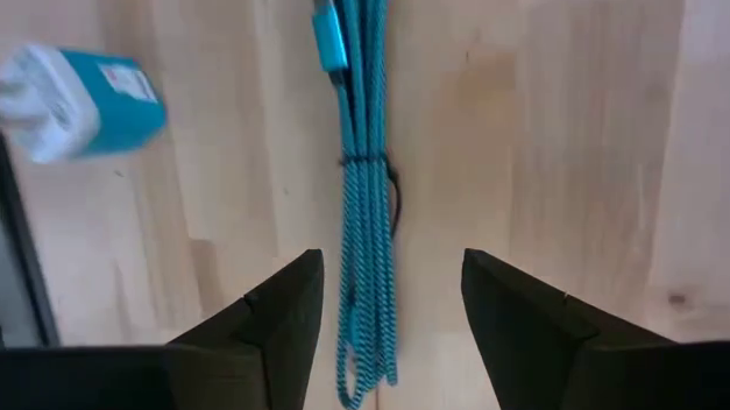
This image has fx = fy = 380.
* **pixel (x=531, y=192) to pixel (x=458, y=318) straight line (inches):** 2.1
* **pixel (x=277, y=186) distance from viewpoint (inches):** 5.9
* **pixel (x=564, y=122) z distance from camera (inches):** 4.6
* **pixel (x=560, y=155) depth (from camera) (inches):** 4.7
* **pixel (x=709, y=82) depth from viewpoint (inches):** 4.1
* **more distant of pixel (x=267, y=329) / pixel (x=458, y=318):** pixel (x=458, y=318)
